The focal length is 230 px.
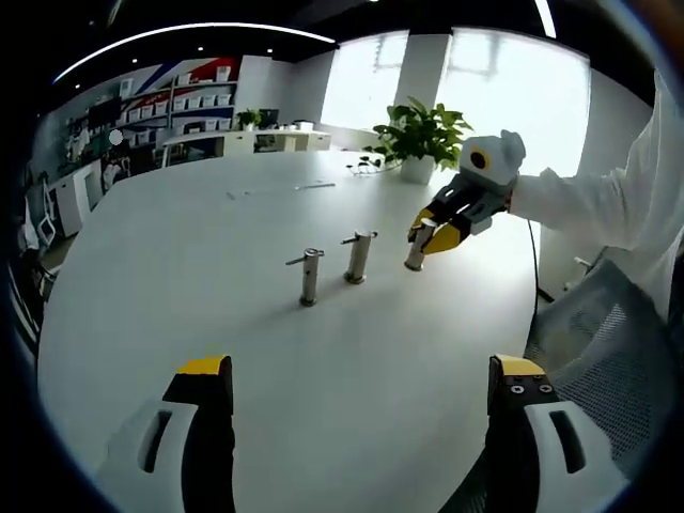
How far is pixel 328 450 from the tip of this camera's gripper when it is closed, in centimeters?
7.8

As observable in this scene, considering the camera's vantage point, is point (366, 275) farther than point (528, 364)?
Yes

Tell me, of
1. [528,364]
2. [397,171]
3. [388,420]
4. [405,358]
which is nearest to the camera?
[528,364]

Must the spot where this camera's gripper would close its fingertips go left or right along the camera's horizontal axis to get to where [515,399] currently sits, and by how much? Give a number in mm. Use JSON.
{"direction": "right", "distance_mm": 58}

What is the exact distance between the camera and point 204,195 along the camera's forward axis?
1.420 ft

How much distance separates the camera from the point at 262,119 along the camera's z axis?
2.890m

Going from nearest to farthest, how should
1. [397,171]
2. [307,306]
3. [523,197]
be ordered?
[307,306] < [523,197] < [397,171]

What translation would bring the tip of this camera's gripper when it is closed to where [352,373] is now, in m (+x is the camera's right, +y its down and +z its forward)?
(-0.007, 0.037, 0.062)

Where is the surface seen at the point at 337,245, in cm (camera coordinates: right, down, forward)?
(-3.0, -2.5, 34.6)

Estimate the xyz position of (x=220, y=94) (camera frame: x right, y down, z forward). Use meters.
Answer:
(-2.926, -3.598, 3.206)

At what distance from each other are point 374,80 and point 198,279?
3.761 metres

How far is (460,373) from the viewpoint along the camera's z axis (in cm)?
18.9

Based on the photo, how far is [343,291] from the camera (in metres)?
0.263

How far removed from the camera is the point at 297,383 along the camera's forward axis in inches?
6.29

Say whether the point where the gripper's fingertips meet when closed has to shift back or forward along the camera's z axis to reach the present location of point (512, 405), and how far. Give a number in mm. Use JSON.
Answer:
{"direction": "back", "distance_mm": 59}

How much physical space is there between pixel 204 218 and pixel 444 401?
450 millimetres

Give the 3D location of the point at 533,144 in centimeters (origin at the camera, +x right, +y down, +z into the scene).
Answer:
(181.9, -120.3, 156.1)

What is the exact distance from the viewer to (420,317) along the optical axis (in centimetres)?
24.8

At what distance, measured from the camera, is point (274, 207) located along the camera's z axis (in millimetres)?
422

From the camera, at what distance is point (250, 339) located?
183mm

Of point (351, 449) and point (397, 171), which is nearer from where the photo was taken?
point (351, 449)

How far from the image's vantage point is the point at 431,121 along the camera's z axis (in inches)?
29.27

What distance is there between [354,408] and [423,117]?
3.113 ft

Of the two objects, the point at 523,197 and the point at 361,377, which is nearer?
the point at 361,377

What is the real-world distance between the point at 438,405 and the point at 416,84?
10.389 ft

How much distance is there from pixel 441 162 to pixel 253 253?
902 mm

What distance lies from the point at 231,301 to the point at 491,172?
0.333 metres
